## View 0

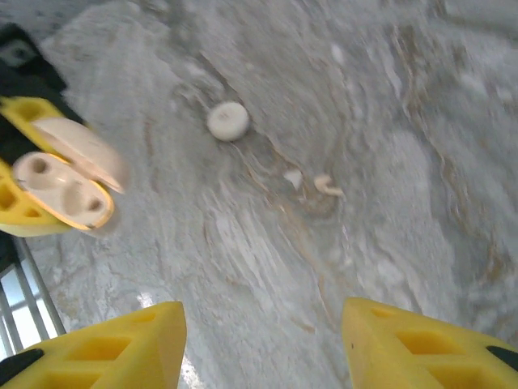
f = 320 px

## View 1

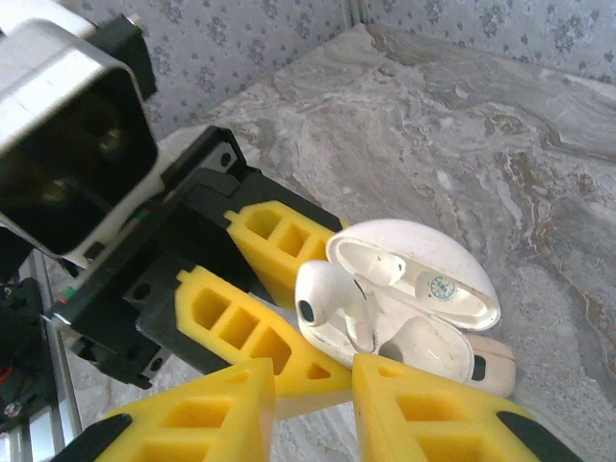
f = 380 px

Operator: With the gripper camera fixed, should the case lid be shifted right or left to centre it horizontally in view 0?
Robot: right
